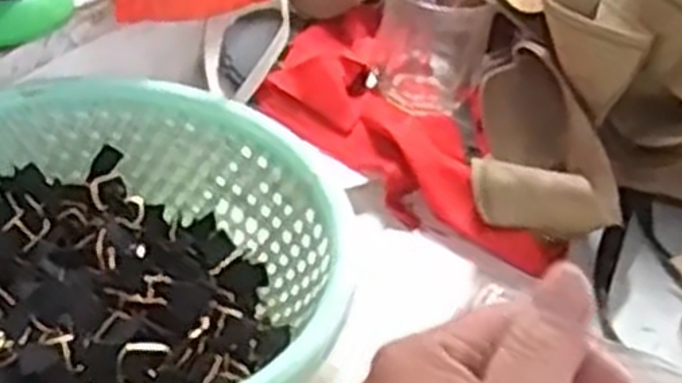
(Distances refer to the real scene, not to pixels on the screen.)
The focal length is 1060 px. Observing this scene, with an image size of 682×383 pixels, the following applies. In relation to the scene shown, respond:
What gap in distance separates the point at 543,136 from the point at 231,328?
10.73 inches

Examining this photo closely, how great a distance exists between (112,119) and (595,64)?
29.1 centimetres

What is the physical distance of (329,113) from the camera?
72.6 centimetres

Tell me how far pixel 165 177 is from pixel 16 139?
3.61 inches

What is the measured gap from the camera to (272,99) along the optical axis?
0.72m

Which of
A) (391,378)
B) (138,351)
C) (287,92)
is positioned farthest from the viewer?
(287,92)

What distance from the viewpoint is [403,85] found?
0.75m

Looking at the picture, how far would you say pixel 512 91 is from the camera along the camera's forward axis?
699 millimetres

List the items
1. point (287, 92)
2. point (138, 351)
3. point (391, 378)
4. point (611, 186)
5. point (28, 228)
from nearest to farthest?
point (391, 378)
point (138, 351)
point (28, 228)
point (611, 186)
point (287, 92)

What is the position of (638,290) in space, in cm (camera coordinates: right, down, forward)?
(16.9, 5.7, 64.4)

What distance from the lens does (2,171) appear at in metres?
0.61

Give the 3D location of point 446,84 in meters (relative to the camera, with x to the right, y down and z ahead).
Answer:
(0.072, -0.075, 0.750)

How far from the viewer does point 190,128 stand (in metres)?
0.62

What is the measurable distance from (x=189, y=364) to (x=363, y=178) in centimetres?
22.2

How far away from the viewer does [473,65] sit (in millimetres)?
742

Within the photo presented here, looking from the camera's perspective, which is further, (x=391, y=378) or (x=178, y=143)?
(x=178, y=143)

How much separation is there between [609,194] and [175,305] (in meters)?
0.29

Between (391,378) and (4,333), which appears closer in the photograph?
(391,378)

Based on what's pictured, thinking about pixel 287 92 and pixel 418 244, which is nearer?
pixel 418 244

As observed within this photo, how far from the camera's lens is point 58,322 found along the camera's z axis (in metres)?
0.50

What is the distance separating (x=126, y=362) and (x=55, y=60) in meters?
0.27

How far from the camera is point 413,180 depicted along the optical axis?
2.274 ft

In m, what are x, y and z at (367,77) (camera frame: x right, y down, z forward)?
(0.018, -0.080, 0.752)
